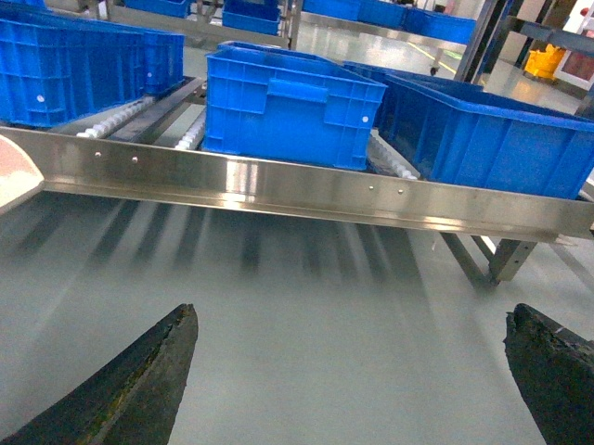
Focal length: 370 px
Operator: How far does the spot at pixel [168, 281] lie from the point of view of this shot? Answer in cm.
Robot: 87.1 cm
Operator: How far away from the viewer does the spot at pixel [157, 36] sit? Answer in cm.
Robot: 103.6 cm
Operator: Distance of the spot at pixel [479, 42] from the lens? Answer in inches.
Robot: 52.6 in
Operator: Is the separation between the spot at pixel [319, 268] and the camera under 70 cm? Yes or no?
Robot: no
